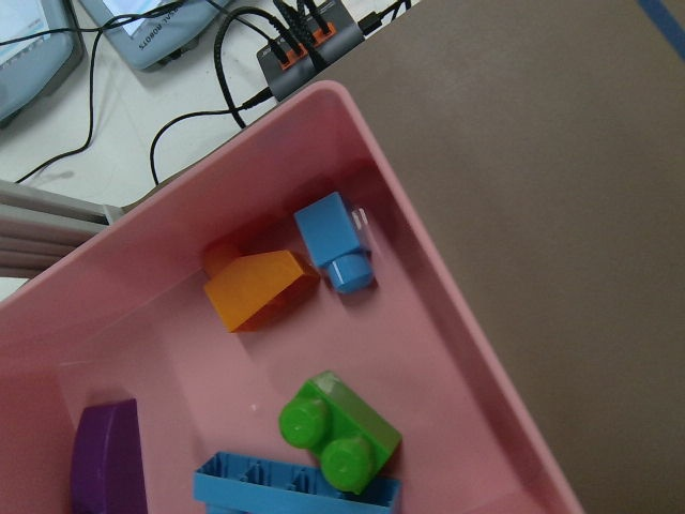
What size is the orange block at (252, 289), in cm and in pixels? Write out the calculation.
Actual size ≈ 6.5 cm
Edges: (217, 311), (302, 259)
Size in pixels = √((302 - 217)² + (311 - 259)²) = 100 px
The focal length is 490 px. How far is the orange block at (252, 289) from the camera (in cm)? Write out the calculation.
Depth = focal length × actual size / size in pixels = 490 × 6.5 / 100 = 31.9 cm
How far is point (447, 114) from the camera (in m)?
0.32
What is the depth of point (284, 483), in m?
0.32
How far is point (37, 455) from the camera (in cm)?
34.9
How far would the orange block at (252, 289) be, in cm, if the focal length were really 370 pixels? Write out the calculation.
Depth = focal length × actual size / size in pixels = 370 × 6.5 / 100 = 24.1 cm
